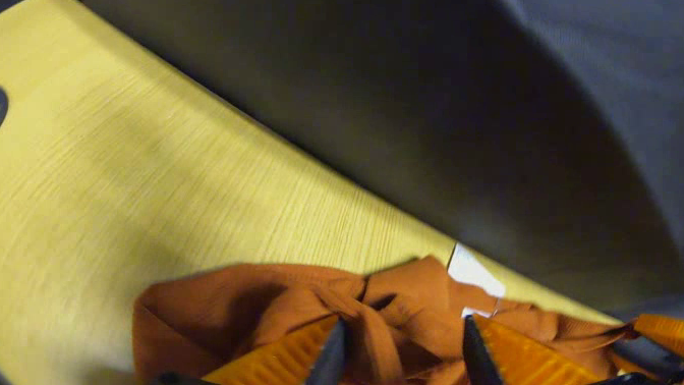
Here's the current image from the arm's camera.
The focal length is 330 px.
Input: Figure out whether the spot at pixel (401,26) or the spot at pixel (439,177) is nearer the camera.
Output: The spot at pixel (401,26)
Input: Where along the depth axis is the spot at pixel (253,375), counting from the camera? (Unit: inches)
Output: 3.4 in
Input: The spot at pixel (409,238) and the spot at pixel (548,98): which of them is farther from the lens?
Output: The spot at pixel (409,238)
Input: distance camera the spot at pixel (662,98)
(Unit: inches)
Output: 4.2 in
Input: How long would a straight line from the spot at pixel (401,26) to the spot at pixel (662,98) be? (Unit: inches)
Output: 6.3 in
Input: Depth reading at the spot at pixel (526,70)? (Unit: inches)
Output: 5.7 in
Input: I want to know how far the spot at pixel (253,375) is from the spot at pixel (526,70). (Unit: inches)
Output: 7.9 in
